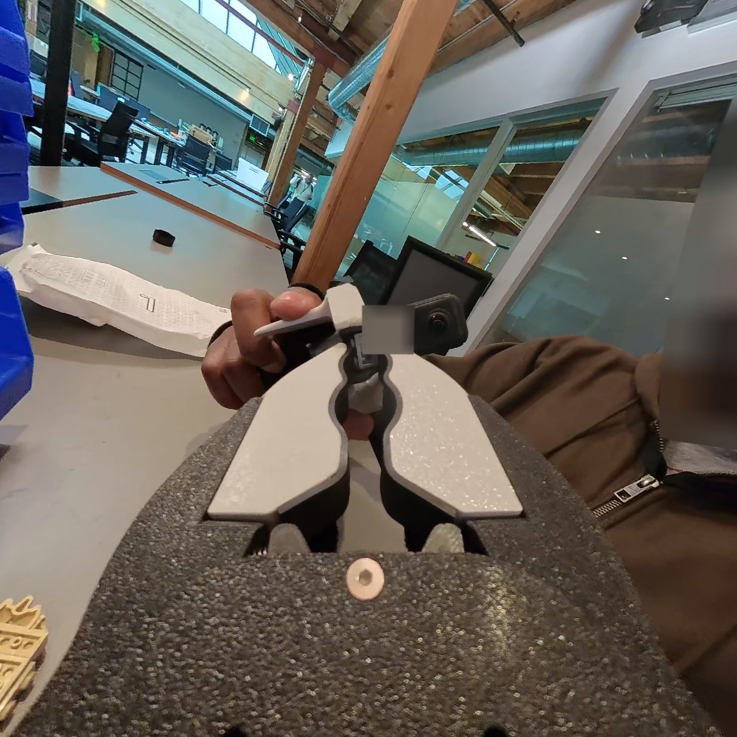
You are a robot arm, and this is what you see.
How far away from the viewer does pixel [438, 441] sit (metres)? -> About 0.080 metres.
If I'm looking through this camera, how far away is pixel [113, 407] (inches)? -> About 9.9 inches.
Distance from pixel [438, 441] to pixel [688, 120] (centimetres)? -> About 263.6 centimetres.
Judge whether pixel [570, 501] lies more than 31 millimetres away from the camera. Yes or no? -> Yes.
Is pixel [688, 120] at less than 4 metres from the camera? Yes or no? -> Yes.
